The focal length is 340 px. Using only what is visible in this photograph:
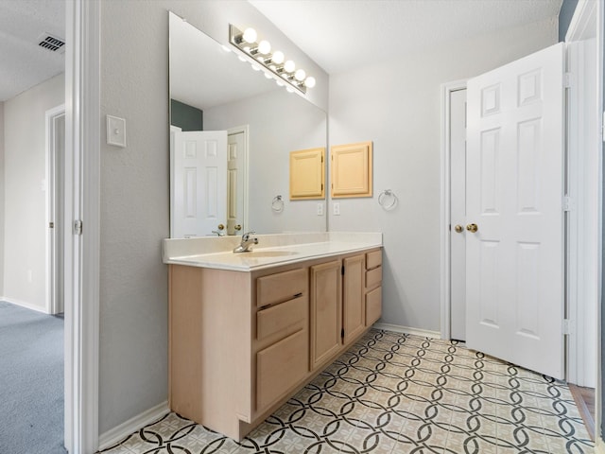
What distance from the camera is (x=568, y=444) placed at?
1.36 m

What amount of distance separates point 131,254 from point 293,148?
1548mm

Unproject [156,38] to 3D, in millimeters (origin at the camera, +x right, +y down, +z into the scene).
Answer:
(-673, -869, 1549)

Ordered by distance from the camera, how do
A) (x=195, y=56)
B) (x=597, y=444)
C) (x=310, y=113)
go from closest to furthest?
(x=597, y=444)
(x=195, y=56)
(x=310, y=113)

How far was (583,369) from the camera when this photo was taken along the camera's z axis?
6.18 ft

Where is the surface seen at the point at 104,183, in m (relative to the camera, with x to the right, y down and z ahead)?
(-0.80, -0.17, 1.35)

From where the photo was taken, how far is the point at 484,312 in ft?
7.59

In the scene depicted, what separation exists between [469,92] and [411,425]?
7.13 feet

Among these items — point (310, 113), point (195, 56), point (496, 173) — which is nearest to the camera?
point (195, 56)

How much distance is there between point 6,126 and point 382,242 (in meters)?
4.32

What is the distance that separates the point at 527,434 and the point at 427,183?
1731mm

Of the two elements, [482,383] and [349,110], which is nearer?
[482,383]

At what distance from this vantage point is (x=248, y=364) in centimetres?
132

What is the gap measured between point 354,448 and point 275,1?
2.43 meters

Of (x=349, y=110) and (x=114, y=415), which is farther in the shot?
(x=349, y=110)

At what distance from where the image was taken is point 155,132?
61.2 inches

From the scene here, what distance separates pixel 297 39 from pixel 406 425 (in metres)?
2.55

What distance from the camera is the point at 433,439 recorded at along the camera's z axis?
139 centimetres

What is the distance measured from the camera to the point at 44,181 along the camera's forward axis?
3.35 m

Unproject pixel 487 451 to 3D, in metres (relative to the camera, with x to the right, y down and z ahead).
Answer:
(0.72, 0.88, 1.31)

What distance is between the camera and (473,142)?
7.77 feet

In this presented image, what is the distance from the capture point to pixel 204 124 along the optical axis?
72.4 inches
